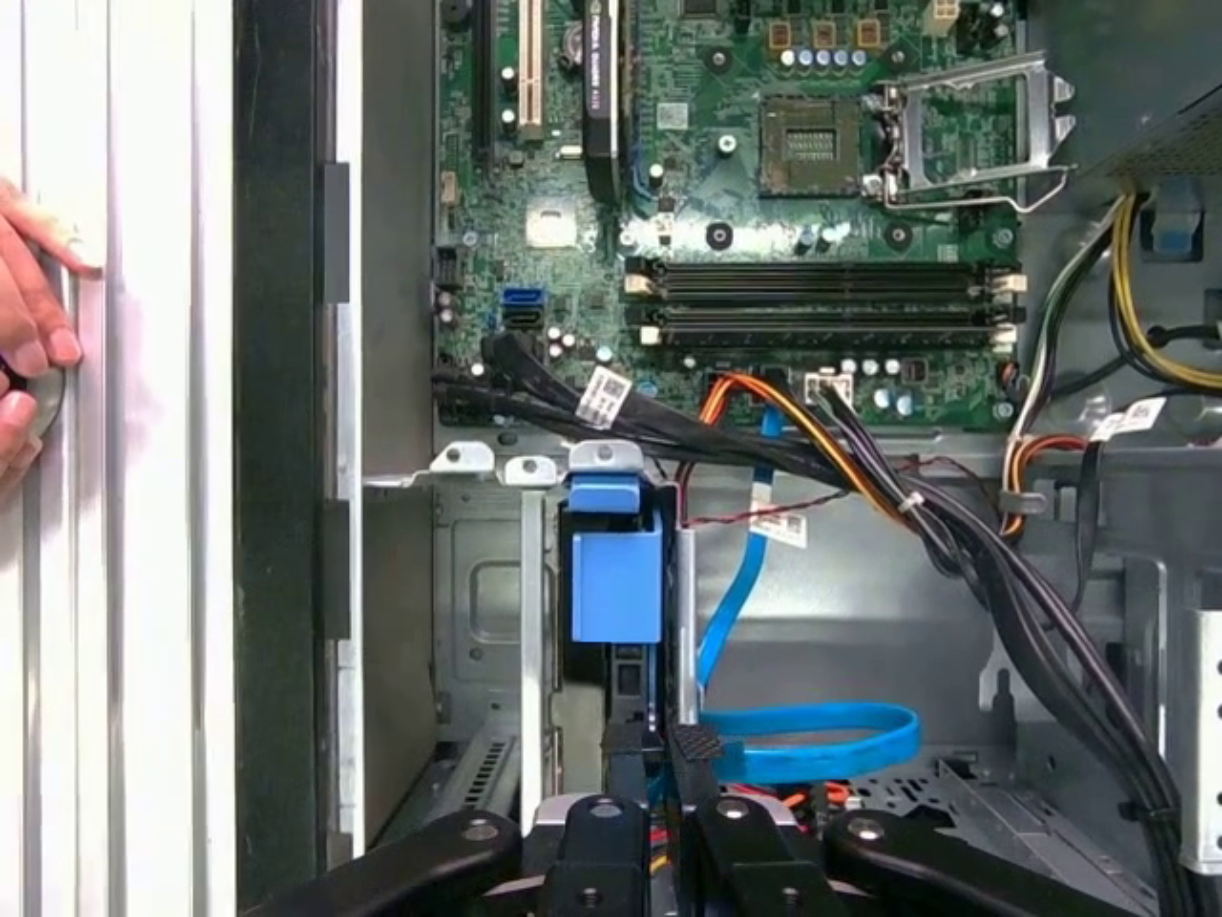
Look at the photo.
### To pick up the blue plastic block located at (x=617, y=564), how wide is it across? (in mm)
21

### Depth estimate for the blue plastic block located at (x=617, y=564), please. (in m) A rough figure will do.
0.18

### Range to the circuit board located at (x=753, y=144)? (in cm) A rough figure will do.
32

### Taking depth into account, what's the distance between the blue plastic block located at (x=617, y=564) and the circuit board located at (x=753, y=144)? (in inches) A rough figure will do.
9

